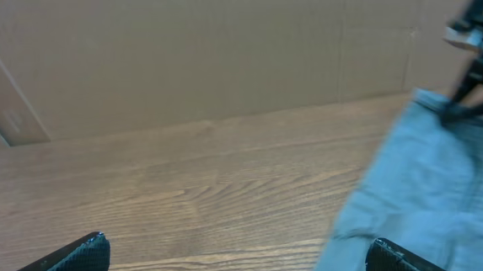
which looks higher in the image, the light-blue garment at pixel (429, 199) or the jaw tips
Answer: the light-blue garment at pixel (429, 199)
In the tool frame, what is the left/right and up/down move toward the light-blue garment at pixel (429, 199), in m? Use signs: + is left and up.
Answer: [-0.215, -0.111]
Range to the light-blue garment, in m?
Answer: 0.308
